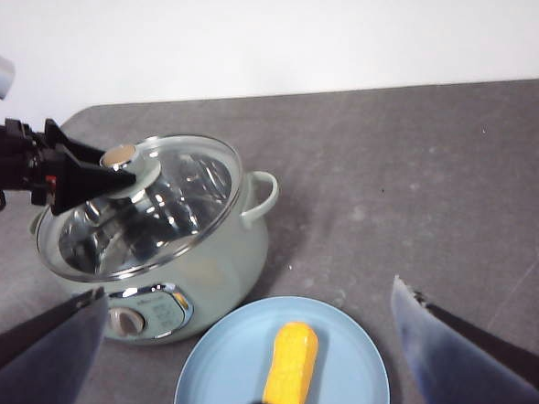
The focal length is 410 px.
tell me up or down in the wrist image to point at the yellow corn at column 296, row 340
down
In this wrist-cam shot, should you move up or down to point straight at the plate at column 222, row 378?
down
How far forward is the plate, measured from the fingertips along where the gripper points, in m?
0.219 meters
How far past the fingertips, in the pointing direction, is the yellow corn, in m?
0.210 meters
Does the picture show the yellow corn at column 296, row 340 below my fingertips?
yes
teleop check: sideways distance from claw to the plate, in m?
left by 0.031 meters
